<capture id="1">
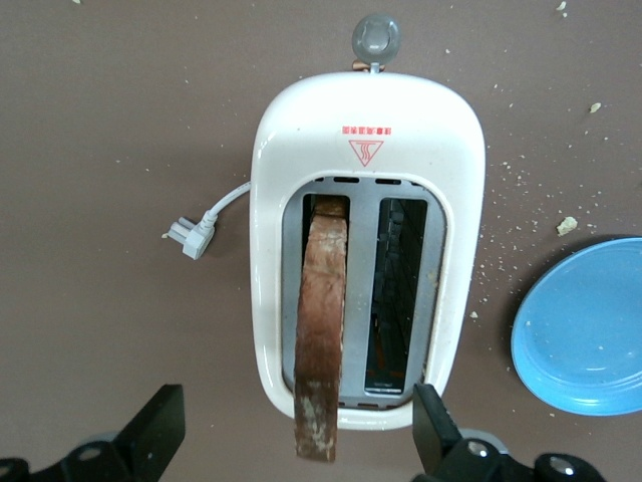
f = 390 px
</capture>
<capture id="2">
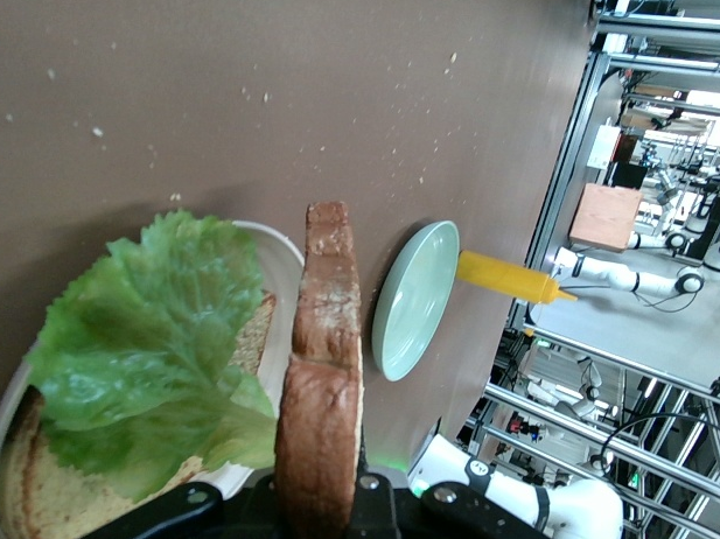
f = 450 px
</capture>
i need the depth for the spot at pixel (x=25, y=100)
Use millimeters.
It's about 156mm away.
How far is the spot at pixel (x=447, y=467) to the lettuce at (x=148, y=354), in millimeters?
About 887mm.
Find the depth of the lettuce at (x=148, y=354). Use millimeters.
Estimated at 171mm.
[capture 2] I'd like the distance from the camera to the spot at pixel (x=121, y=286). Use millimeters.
Its depth is about 161mm.
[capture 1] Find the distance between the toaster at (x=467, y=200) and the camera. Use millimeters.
Estimated at 203mm.
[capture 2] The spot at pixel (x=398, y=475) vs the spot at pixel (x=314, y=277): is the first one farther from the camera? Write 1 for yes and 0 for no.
1
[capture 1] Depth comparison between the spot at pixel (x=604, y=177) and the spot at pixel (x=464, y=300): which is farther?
That's the spot at pixel (x=604, y=177).
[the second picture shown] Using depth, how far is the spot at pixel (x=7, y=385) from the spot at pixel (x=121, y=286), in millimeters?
I get 72mm.
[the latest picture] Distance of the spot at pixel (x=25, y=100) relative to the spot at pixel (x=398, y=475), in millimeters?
I'd say 186mm.
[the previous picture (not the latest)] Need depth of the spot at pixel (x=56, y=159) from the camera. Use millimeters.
It's 372mm away.
